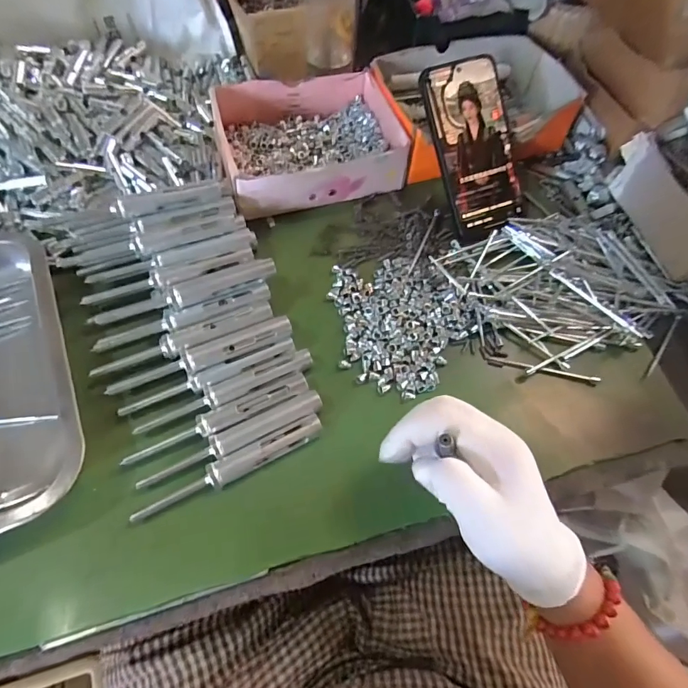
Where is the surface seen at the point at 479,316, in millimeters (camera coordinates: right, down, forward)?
(120, -24, 377)

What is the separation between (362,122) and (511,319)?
10.63 inches

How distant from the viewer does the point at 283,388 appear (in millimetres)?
342

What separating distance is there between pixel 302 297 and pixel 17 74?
38.1 centimetres

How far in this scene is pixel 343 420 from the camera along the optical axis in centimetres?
34.5

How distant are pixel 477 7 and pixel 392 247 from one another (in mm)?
286

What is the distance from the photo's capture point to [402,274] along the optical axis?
401 mm

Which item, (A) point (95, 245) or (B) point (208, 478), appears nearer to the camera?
(B) point (208, 478)

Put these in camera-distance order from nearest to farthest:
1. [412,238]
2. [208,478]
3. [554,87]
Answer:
[208,478] < [412,238] < [554,87]

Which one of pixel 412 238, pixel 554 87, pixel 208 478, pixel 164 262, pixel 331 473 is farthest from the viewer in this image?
pixel 554 87

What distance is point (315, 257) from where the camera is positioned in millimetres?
413

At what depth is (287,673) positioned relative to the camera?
386mm

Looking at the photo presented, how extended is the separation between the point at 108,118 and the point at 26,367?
10.60 inches

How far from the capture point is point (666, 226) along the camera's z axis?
0.391 meters

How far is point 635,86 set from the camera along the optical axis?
417 mm

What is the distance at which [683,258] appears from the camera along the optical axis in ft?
1.272

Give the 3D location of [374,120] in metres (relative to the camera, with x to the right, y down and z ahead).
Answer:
(0.033, -0.242, 0.464)

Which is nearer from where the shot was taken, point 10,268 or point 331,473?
point 331,473

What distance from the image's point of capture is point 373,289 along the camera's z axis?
0.396 meters

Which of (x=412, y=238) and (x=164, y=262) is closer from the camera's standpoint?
(x=164, y=262)

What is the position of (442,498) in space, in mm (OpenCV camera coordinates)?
(55, 87, 239)

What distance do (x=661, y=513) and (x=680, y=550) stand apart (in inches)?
2.10

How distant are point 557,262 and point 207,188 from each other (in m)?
0.321
